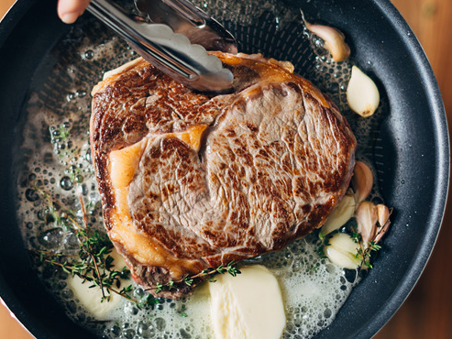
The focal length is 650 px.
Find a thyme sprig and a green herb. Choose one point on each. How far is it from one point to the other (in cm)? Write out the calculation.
Thyme sprig: at (197, 277), depth: about 37.7 cm
Green herb: at (93, 264), depth: about 38.2 cm
Difference across the image: about 6.2 cm
Depth difference = 38.2 - 37.7 = 0.5 cm
Straight-line distance = sqrt(difference across the image^2 + depth difference^2) = sqrt(6.2^2 + 0.5^2) = 6.2 cm
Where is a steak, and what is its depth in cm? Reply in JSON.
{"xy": [214, 166], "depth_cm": 36.8}
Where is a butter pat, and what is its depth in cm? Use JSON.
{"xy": [95, 292], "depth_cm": 39.8}
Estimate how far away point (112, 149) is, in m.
0.369
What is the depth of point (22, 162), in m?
0.410
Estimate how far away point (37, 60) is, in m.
0.414
